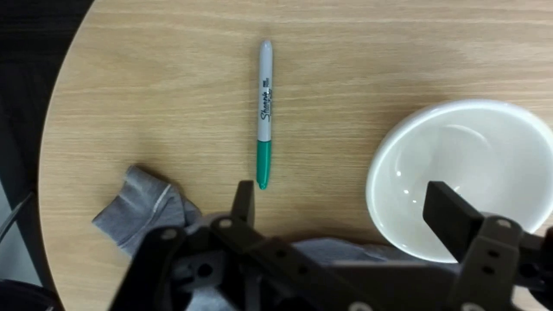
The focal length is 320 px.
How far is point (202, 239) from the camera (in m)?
0.113
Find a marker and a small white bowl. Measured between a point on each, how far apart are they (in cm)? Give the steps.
Marker: at (265, 52), depth ≈ 26.3 cm
Small white bowl: at (473, 144), depth ≈ 27.6 cm
Offset in the image plane ≈ 19.5 cm
Depth offset = 27.6 − 26.3 = 1.3 cm
Total distance = √(offset in the image plane² + depth offset²) = √(19.5² + 1.3²) = 19.5 cm
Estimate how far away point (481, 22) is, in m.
0.242
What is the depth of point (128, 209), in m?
0.326
